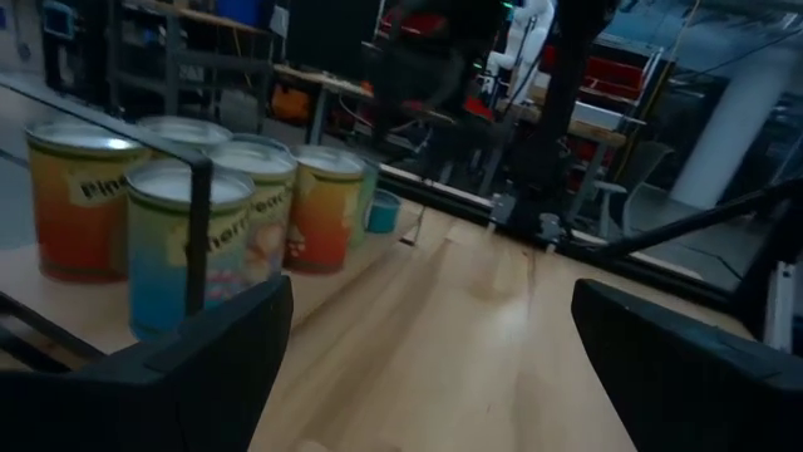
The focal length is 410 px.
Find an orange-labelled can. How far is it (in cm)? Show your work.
Location: (330, 167)
Opposite edges: (318, 273), (330, 148)
Size in the image = sqrt((330 - 318)^2 + (273 - 148)^2) = 126 px
Actual size ≈ 11.5 cm
Depth = focal length * actual size / size in the image = 410 * 11.5 / 126 = 37.4 cm
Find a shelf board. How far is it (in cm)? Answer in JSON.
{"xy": [77, 313], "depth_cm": 25.5}
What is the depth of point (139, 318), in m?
0.245
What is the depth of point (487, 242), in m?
0.677
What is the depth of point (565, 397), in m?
0.362
